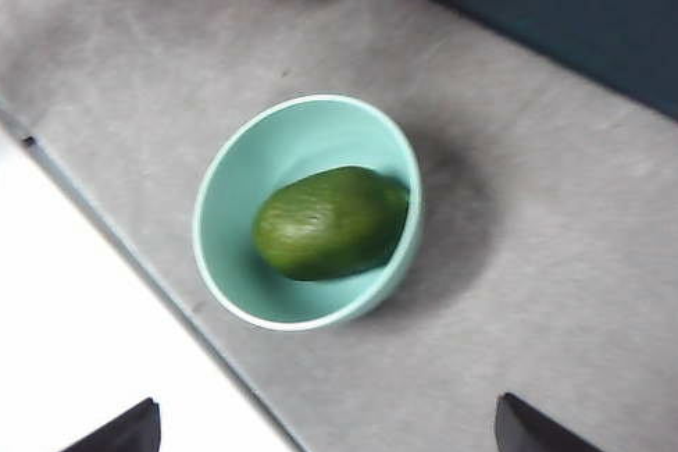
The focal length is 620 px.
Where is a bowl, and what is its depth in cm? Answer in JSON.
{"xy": [249, 260], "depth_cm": 34.4}
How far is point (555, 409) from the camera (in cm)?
28.5
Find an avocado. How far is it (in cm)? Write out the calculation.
Position in the image: (331, 221)
Edge pixels: (320, 173), (346, 275)
Span in the image = √((346 - 320)² + (275 - 173)²) = 105 px
True span ≈ 5.4 cm
Depth = focal length · true span / span in the image = 620 · 5.4 / 105 = 31.9 cm
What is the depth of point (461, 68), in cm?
35.1
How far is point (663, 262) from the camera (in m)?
0.28
